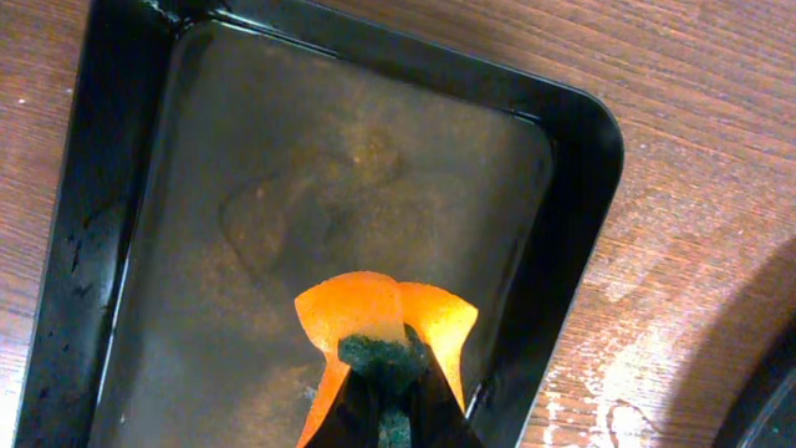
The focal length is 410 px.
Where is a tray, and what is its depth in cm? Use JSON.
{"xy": [302, 148], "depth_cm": 17.7}
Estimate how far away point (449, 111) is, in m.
0.177
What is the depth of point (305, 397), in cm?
19.5
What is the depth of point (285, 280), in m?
0.186
